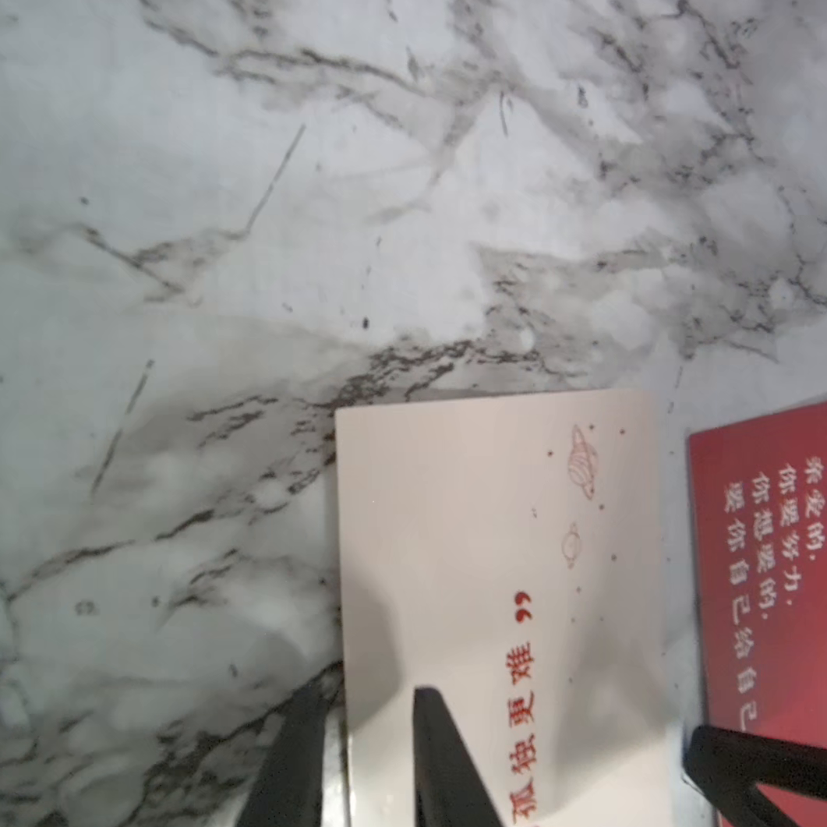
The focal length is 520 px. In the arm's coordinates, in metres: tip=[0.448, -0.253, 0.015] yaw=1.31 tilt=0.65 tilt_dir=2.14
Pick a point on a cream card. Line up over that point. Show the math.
Cream card: at (496, 497)
Spot straight below the gripper: (360, 713)
Offset right in the image: about 0.029 m
Offset up in the image: about 0.035 m
Image right, in the arm's axes = (cos(yaw), sin(yaw)) = (cos(1.31), sin(1.31)) = (0.258, 0.966)
Image up, in the arm's axes = (-sin(yaw), cos(yaw)) = (-0.966, 0.258)
Move = offset right * image right + offset up * image up = 0.029 * (0.258, 0.966) + 0.035 * (-0.966, 0.258) = (-0.026, 0.037) m
New position = tip + move = (0.448, -0.253) + (-0.026, 0.037) = (0.422, -0.216) m
Distance to move = sqrt((-0.026)^2 + 0.037^2) = 0.045 m
Already lined up (within 0.02 m)? 0.045 >= 0.02, so no
